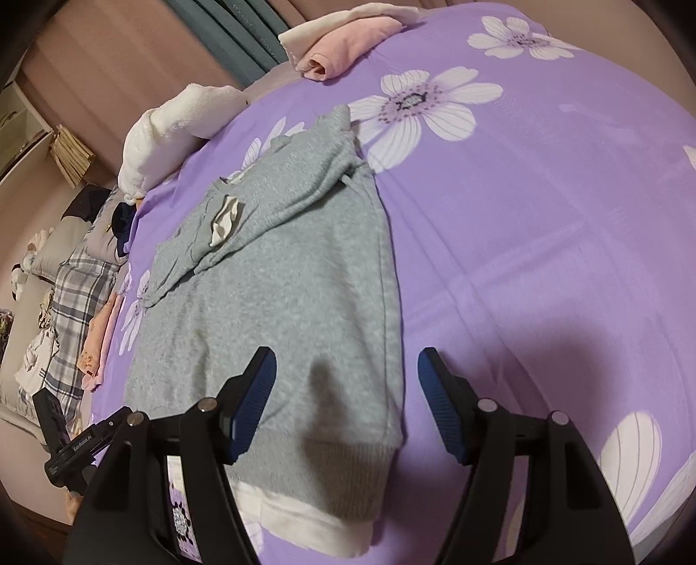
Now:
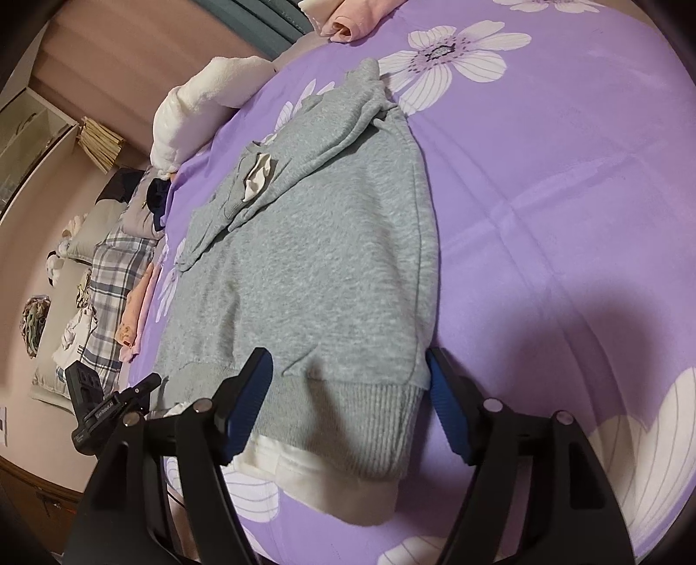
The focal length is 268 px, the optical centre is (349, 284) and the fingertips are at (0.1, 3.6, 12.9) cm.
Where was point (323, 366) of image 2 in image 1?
[299, 424]
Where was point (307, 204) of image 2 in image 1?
[274, 260]
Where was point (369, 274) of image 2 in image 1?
[341, 348]
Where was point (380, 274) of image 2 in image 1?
[352, 350]
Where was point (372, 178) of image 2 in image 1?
[339, 241]
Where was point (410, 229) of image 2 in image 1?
[375, 300]
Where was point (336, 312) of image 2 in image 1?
[306, 374]
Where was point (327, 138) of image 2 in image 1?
[295, 189]
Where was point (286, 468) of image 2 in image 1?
[269, 511]
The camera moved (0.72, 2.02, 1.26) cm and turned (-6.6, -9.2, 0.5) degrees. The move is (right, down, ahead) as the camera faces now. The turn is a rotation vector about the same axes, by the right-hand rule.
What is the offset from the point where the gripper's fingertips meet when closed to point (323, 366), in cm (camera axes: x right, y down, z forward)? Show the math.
Same point in image 1: (299, 424)
Lens distortion: too large to triangulate
Depth ≈ 13.3 cm
Right of the camera = (x - centre x) × depth / focal length = (323 - 349) × 13.3 / 268 = -1.3 cm
Down from the camera = (y - centre y) × depth / focal length = (366 - 284) × 13.3 / 268 = 4.1 cm
From the fingertips = (right, down, depth) - fingertips = (-1.3, 4.1, 13.3) - (0.1, 3.6, 12.9) = (-1.4, 0.5, 0.4) cm
Would the fingertips close on that exact spot? yes
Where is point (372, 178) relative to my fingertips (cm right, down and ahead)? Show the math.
Same point in image 1: (339, 241)
Lens distortion: too large to triangulate
Depth ≈ 17.6 cm
Right of the camera ≈ 1.6 cm
Down from the camera ≈ -7.4 cm
From the fingertips = (right, down, depth) - fingertips = (1.6, -7.4, 17.6) - (0.1, 3.6, 12.9) = (1.5, -11.0, 4.7) cm
Would the fingertips close on that exact spot? no
